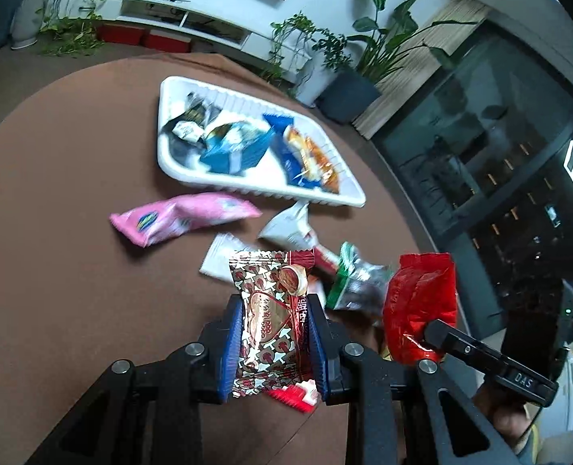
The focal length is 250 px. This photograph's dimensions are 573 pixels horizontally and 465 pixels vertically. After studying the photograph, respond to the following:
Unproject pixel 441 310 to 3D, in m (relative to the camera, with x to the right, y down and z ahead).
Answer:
(0.128, 0.062, 0.168)

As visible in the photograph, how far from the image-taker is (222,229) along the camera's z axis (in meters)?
0.244

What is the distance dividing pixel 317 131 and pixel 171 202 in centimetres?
33.7

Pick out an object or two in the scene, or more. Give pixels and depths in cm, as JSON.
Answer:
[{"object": "snack", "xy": [267, 315], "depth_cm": 11.2}]

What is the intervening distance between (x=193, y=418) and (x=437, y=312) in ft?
0.636

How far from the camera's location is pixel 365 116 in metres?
2.532

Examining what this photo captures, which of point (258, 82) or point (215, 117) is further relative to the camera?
point (258, 82)

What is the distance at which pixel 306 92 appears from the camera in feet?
6.787

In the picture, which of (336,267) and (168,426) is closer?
(168,426)

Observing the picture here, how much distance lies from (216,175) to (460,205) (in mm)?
2842

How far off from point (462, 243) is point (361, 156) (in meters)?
1.441

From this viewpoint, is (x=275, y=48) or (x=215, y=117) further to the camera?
(x=275, y=48)

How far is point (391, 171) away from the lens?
8.695ft

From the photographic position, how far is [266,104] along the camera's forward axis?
0.390 metres

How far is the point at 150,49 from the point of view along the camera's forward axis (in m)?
1.287

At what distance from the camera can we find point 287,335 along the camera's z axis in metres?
0.107

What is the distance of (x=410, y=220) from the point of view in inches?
87.84

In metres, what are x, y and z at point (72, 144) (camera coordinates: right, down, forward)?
(-0.234, -0.102, 0.185)
